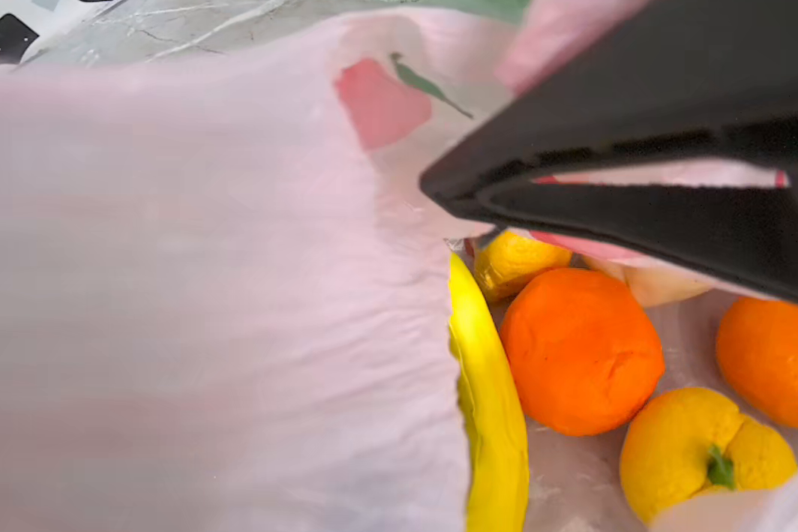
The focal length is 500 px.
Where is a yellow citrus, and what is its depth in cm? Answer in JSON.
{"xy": [697, 452], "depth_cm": 20.3}
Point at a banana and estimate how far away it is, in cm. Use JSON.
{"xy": [491, 423], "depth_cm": 22.1}
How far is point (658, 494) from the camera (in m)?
0.205
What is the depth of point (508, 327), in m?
0.245
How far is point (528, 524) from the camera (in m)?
0.239
